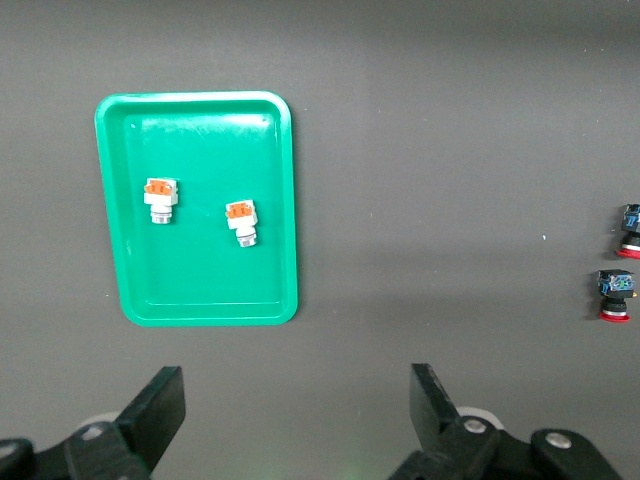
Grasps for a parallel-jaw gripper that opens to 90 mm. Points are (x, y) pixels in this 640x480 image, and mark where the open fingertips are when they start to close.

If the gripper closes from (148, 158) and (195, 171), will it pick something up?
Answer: No

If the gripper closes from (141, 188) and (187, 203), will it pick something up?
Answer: Yes

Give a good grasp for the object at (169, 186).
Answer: [[160, 226], [169, 172]]

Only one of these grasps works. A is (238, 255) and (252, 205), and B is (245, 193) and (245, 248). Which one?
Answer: B

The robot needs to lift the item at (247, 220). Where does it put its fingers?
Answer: [[225, 224], [266, 219]]

